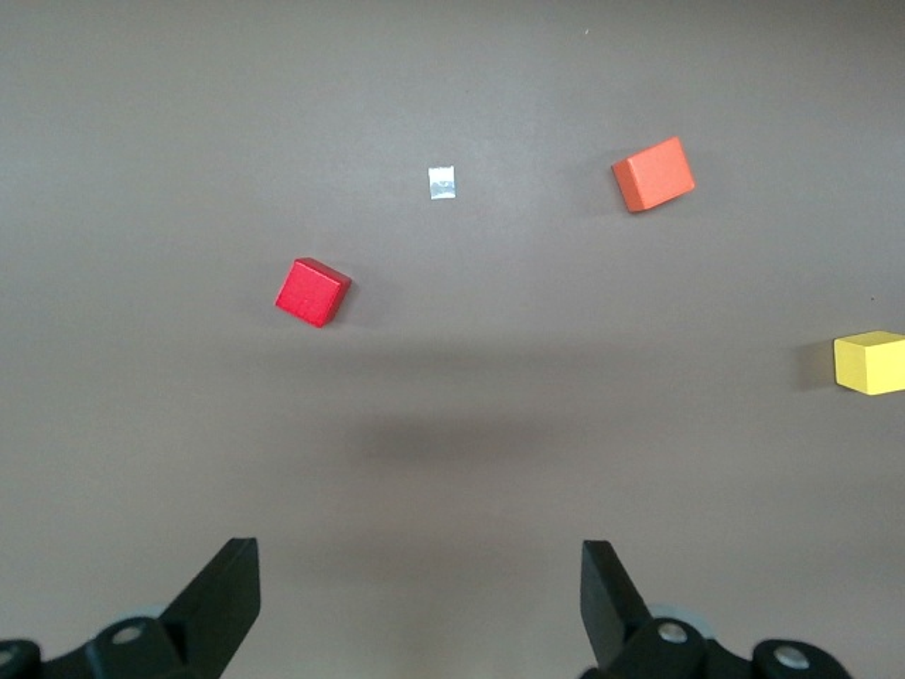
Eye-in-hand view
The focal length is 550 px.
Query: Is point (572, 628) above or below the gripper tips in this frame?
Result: In the frame, point (572, 628) is below the gripper tips.
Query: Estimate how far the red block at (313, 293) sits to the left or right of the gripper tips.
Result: Close to 12.3 cm to the left.
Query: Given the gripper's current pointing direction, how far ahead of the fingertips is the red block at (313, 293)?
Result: 35.1 cm along the approach axis.
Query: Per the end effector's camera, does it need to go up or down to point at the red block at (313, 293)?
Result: Up, toward the red block at (313, 293).
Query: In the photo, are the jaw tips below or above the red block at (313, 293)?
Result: The jaw tips appear below the red block at (313, 293) in the photo.
